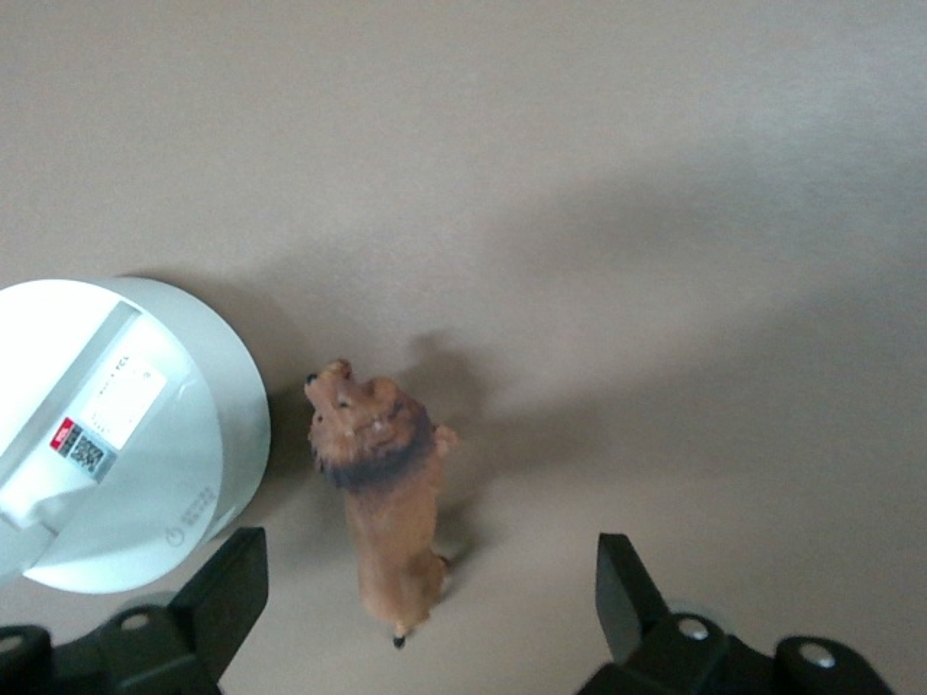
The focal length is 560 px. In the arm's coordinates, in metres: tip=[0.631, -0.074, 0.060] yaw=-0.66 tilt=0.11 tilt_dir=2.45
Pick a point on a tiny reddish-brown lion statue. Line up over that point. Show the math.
Tiny reddish-brown lion statue: pixel (380, 491)
Where the gripper would land: (459, 495)
Error right in the picture: about -0.013 m
Error up in the picture: about 0.024 m
Picture right, in the arm's axes = (cos(yaw), sin(yaw)) = (cos(-0.66), sin(-0.66)) = (0.790, -0.613)
Picture up, in the arm's axes = (-sin(yaw), cos(yaw)) = (0.613, 0.790)
Move = error right * picture right + error up * picture up = -0.013 * (0.790, -0.613) + 0.024 * (0.613, 0.790) = (0.004, 0.027) m
Target = tip + move = (0.631, -0.074) + (0.004, 0.027) = (0.635, -0.047) m
Length of the move = sqrt(0.004^2 + 0.027^2) = 0.027 m
Lined up to begin with (within 0.02 m)? 0.027 >= 0.02, so no
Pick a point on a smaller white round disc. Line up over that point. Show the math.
Smaller white round disc: pixel (129, 435)
Where the gripper would land: (459, 495)
Error right in the picture: about -0.120 m
Error up in the picture: about 0.029 m
Picture right, in the arm's axes = (cos(yaw), sin(yaw)) = (cos(-0.66), sin(-0.66)) = (0.790, -0.613)
Picture up, in the arm's axes = (-sin(yaw), cos(yaw)) = (0.613, 0.790)
Move = error right * picture right + error up * picture up = -0.120 * (0.790, -0.613) + 0.029 * (0.613, 0.790) = (-0.077, 0.096) m
Target = tip + move = (0.631, -0.074) + (-0.077, 0.096) = (0.554, 0.022) m
Length of the move = sqrt((-0.077)^2 + 0.096^2) = 0.123 m
Lined up to begin with (within 0.02 m)? 0.123 >= 0.02, so no
